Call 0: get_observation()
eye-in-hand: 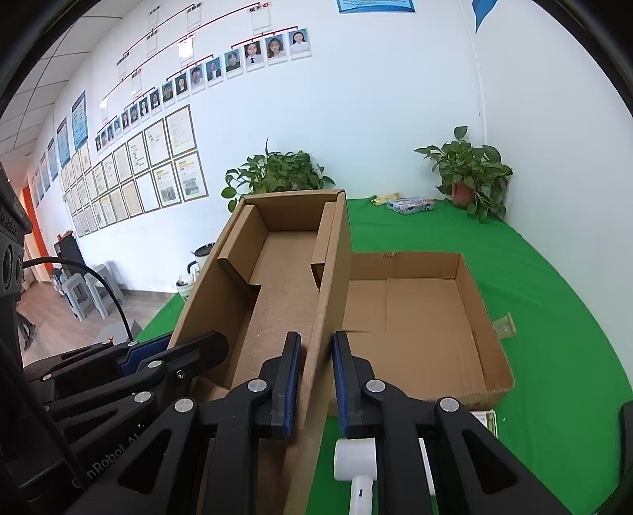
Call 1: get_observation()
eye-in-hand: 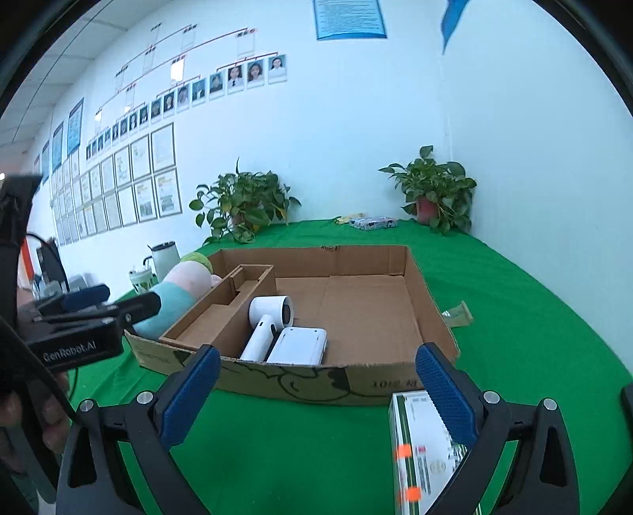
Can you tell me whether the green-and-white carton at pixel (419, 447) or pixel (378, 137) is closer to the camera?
green-and-white carton at pixel (419, 447)
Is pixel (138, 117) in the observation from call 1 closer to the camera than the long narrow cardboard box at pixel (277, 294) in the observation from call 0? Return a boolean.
false
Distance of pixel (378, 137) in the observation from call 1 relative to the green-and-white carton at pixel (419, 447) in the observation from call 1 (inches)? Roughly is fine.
50
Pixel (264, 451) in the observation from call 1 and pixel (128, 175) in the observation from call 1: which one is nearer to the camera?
pixel (264, 451) in the observation from call 1
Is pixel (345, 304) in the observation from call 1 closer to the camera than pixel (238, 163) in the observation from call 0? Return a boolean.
true
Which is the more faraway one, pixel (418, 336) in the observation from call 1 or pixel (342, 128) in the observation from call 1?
pixel (342, 128) in the observation from call 1
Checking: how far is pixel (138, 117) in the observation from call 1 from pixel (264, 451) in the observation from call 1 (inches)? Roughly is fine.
82
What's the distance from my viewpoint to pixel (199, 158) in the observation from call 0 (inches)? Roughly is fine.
55
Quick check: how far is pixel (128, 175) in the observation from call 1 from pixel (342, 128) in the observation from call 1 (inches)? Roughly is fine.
63
